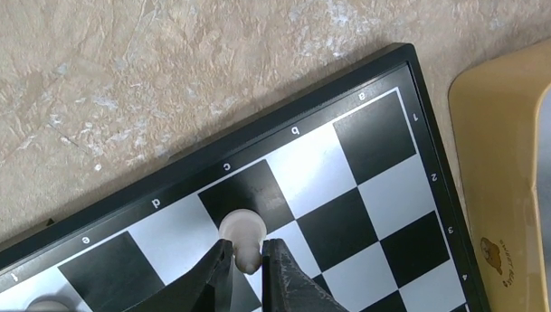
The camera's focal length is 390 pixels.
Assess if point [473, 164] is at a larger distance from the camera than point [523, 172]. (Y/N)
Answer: Y
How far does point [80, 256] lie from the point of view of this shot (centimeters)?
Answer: 15.3 centimetres
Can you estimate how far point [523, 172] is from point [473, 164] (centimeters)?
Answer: 3.3 centimetres
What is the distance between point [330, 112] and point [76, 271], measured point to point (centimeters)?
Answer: 12.3 centimetres
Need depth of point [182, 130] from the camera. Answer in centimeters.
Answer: 16.8 centimetres
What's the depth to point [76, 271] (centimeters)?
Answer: 15.4 centimetres
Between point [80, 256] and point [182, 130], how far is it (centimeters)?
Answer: 6.5 centimetres
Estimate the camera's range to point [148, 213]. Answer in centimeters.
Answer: 15.5 centimetres
